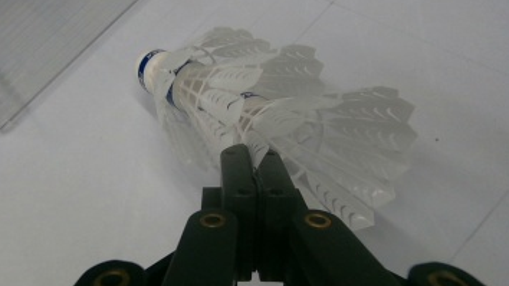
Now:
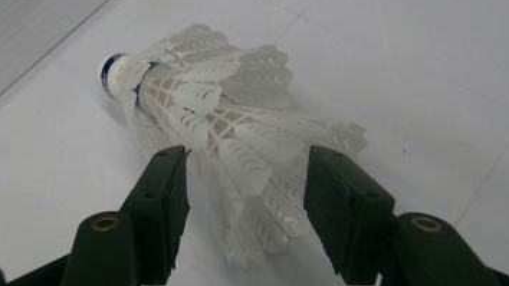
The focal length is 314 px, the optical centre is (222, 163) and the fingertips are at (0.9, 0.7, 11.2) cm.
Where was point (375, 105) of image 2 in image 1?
[409, 93]
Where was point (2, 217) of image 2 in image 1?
[50, 196]
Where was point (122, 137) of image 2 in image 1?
[156, 125]
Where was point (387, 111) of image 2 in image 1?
[421, 98]
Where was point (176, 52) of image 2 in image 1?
[205, 48]
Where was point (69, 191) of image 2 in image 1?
[109, 174]
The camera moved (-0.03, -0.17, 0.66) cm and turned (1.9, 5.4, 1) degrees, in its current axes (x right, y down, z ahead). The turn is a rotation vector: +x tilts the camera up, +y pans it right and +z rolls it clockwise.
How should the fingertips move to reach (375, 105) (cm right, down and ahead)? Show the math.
Match in image 1: (409, 93)
Lens distortion: small
Corrected for the turn = (409, 93) rotated by (-1.9, -5.4, -1) degrees = (369, 104)
Disparity in x = 369 - 375 = -6 px, too small to triangulate
Estimated depth ≈ 15.1 cm
Right of the camera = (x - centre x) * depth / focal length = (375 - 222) * 15.1 / 314 = 7.4 cm
Down from the camera = (y - centre y) * depth / focal length = (105 - 163) * 15.1 / 314 = -2.8 cm
Offset = (right, down, depth) - fingertips = (7.4, -2.8, 15.1) - (0.9, 0.7, 11.2) = (6.5, -3.5, 3.9) cm
Would closing now pinch that exact spot? no
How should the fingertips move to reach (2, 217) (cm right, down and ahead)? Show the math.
Match in image 1: (50, 196)
Lens distortion: small
Corrected for the turn = (50, 196) rotated by (-1.9, -5.4, -1) degrees = (9, 212)
Disparity in x = 9 - 2 = 7 px, too small to triangulate
Estimated depth ≈ 16.6 cm
Right of the camera ≈ -11.8 cm
Down from the camera ≈ 2.9 cm
Offset = (right, down, depth) - fingertips = (-11.8, 2.9, 16.6) - (0.9, 0.7, 11.2) = (-12.7, 2.2, 5.4) cm
Would closing now pinch that exact spot? no
